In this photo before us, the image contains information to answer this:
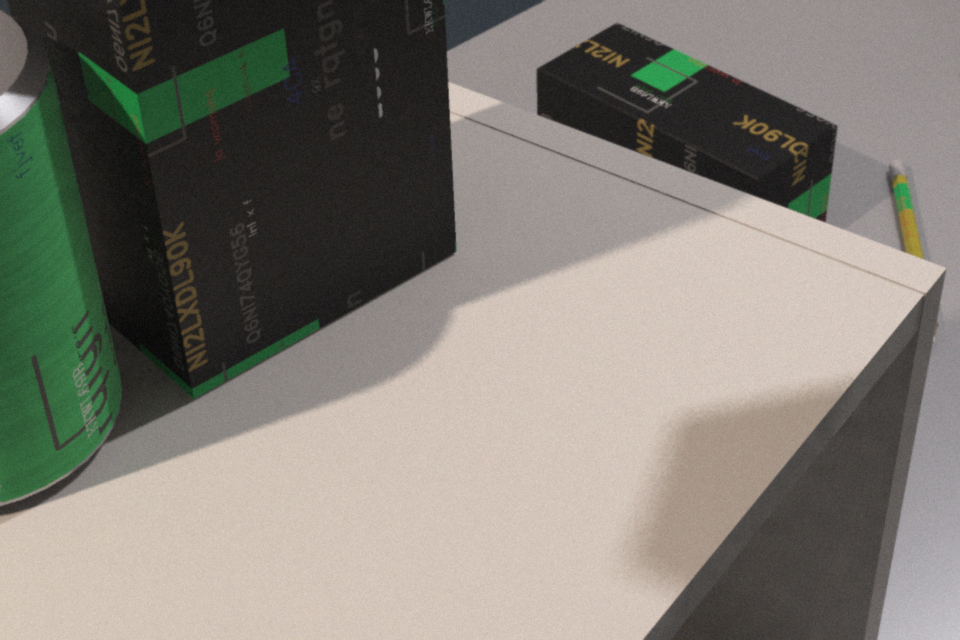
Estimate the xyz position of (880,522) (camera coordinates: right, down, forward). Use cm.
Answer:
(12.7, 6.4, 55.0)

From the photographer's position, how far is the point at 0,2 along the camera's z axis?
2683 millimetres

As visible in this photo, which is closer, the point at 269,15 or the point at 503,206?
the point at 269,15

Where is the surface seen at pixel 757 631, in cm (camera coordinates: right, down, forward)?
(9.9, 11.2, 62.0)

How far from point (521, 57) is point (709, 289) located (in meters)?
0.50

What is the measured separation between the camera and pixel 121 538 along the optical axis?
426 mm

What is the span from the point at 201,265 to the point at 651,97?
433 mm

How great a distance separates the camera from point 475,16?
8.558ft

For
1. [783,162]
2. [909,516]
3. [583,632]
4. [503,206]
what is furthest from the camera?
[783,162]

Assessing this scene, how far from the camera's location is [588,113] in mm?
847

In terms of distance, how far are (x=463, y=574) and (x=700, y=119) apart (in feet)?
1.47

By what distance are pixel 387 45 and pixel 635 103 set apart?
398 mm

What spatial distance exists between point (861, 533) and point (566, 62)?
0.37m

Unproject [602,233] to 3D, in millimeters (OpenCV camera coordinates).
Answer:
(36, -26, 514)

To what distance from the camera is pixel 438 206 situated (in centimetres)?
49.2

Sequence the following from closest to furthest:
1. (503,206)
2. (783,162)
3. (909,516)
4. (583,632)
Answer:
(583,632) < (503,206) < (909,516) < (783,162)

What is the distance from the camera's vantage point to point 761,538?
59.0cm

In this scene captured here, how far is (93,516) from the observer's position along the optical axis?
17.02 inches

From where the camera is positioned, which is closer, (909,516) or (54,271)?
(54,271)

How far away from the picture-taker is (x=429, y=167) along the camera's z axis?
0.48 metres

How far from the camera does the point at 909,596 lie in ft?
2.20

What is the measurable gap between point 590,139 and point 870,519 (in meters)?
0.15

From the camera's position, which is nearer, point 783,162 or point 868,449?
point 868,449
